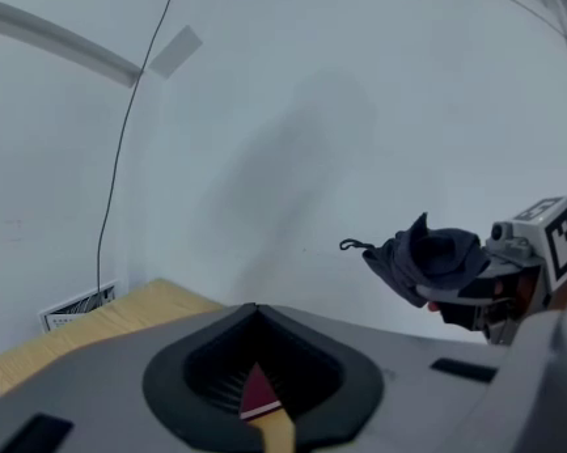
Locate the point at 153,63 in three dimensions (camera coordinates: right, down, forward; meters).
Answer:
(-0.424, -0.551, 0.449)

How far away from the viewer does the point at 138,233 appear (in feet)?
2.070

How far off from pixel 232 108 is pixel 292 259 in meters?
0.502

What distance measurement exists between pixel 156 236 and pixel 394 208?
31.65 inches

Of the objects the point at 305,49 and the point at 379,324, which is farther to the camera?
the point at 379,324

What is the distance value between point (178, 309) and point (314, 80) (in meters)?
0.810

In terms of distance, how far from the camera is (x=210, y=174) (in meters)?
0.583

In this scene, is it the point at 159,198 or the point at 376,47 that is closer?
the point at 376,47

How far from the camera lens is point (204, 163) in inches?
22.83

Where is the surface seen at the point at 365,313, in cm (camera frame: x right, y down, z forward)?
(25.2, 26.4, 57.1)

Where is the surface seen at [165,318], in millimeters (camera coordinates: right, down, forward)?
(-335, 280, 495)

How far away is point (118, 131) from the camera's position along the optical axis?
484 mm

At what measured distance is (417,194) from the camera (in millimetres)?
491

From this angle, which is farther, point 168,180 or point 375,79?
point 168,180

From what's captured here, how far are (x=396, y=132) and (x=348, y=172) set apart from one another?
0.561 ft

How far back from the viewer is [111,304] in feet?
1.473

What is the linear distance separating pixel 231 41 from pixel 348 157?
0.561 m

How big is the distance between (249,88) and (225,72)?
4.45 inches

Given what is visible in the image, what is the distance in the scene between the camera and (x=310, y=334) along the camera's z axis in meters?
0.081

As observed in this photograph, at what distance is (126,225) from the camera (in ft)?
1.883

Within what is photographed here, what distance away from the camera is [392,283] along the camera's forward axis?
0.165m
